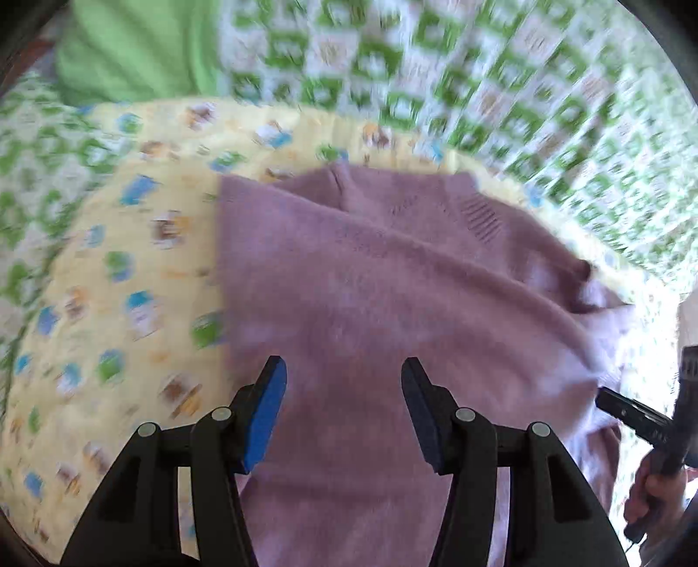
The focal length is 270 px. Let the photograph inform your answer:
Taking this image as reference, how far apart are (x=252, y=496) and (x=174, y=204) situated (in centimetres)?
19.7

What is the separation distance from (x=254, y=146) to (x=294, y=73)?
0.301ft

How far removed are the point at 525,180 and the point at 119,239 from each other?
1.330 feet

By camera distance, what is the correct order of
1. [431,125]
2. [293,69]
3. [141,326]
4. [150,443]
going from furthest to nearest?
[431,125]
[293,69]
[141,326]
[150,443]

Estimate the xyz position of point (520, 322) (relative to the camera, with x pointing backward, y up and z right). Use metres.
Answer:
(-0.169, -0.022, 0.132)

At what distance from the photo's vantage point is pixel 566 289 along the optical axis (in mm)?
197

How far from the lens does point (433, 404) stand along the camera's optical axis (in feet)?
0.261

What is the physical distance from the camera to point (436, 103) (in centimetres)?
20.2

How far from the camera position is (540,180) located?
0.241 metres

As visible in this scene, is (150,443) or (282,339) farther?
(282,339)

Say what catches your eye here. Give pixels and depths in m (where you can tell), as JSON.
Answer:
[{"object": "yellow printed cloth", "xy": [122, 261], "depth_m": 0.142}, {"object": "mauve knitted sweater", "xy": [384, 279]}, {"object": "green-and-white checked bedspread", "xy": [480, 87], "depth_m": 0.173}, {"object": "plain green pillow", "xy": [131, 52]}]

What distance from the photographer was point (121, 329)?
0.442 feet

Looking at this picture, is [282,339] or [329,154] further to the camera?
[329,154]

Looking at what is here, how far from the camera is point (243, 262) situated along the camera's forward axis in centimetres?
16.0

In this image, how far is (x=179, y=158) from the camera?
0.168m

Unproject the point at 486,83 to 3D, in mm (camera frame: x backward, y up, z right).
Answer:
(-167, 196, 133)

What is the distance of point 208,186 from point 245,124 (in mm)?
70

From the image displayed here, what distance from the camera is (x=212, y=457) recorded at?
5.5 centimetres
